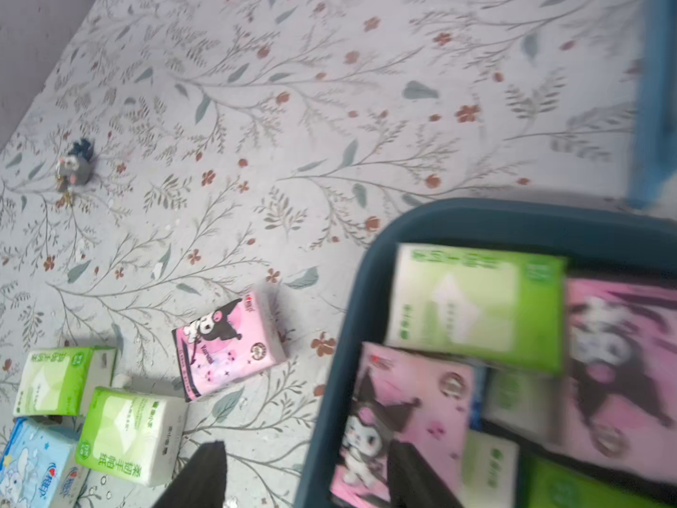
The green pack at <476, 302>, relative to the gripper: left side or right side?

right

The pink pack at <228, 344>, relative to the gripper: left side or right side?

left

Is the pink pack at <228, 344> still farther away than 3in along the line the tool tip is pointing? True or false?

True.

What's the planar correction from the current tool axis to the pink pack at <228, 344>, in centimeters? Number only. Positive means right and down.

-5.4, 4.8

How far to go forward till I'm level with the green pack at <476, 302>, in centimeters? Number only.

6.6

